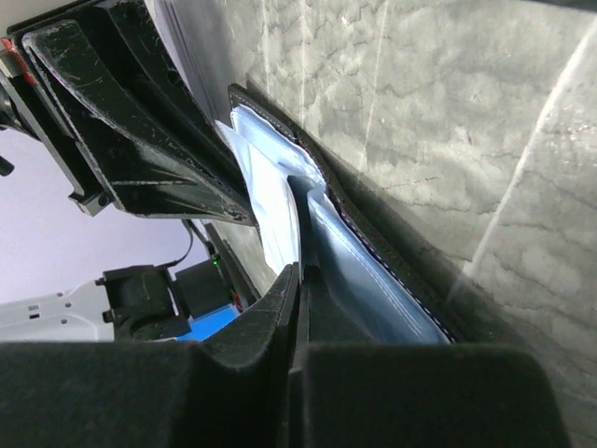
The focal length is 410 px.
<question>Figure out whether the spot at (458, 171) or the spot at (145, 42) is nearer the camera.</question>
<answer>the spot at (458, 171)</answer>
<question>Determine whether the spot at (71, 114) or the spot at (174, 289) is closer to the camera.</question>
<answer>the spot at (71, 114)</answer>
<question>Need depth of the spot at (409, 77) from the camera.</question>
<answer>around 7.8 centimeters</answer>
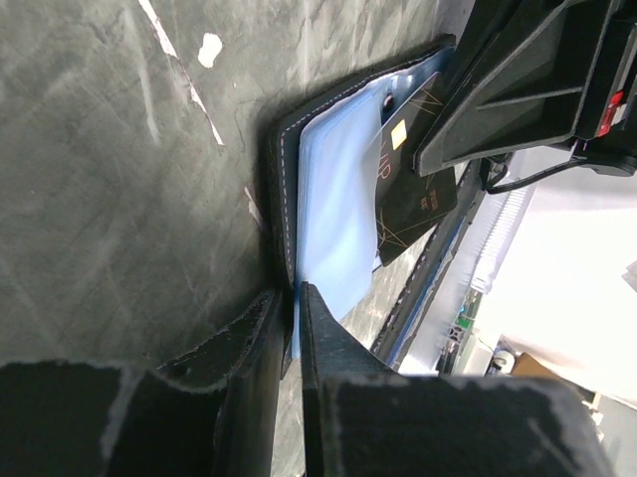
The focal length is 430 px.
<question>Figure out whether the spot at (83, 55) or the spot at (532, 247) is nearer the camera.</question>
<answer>the spot at (83, 55)</answer>
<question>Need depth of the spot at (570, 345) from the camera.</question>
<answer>around 202.8 centimeters</answer>
